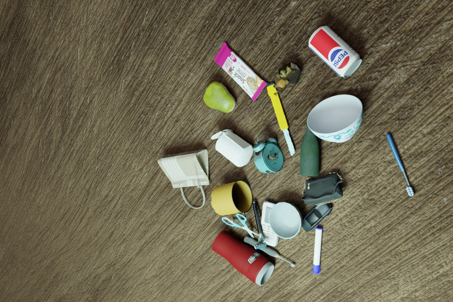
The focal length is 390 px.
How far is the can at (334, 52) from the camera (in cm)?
98.5
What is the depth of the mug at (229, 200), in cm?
120.5
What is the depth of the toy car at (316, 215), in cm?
110.2
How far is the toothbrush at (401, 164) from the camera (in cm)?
97.3
